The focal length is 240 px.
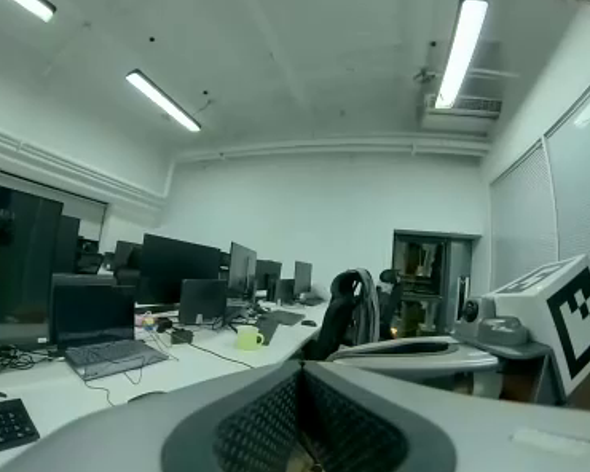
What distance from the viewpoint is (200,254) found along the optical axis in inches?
57.99

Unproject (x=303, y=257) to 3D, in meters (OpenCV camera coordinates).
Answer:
(0.119, 0.290, 3.231)

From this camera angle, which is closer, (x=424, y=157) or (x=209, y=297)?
(x=209, y=297)

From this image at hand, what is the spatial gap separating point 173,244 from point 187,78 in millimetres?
2648

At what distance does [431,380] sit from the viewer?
4.51 inches

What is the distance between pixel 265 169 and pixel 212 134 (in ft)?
4.188

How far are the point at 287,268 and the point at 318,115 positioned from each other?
7.388 feet

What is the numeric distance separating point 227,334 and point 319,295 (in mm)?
2067

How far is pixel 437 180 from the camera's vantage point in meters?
2.944

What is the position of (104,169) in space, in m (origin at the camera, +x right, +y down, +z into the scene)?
(-2.542, -0.913, 2.707)

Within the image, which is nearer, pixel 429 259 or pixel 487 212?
pixel 487 212

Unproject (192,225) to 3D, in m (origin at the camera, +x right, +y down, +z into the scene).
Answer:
(-1.675, -0.180, 3.765)

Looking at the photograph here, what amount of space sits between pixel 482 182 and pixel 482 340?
3584 mm

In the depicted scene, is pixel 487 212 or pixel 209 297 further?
pixel 487 212

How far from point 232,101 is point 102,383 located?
3545 millimetres

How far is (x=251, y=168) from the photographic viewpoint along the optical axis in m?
3.672

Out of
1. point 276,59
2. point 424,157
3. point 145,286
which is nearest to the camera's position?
point 145,286

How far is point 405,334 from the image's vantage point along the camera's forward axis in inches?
123.27

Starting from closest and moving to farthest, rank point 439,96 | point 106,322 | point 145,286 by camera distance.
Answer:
1. point 106,322
2. point 145,286
3. point 439,96

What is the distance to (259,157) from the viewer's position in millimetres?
3674

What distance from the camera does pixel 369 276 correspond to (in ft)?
4.062

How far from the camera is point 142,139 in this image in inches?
132.85

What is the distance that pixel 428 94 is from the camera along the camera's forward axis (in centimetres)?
234.6
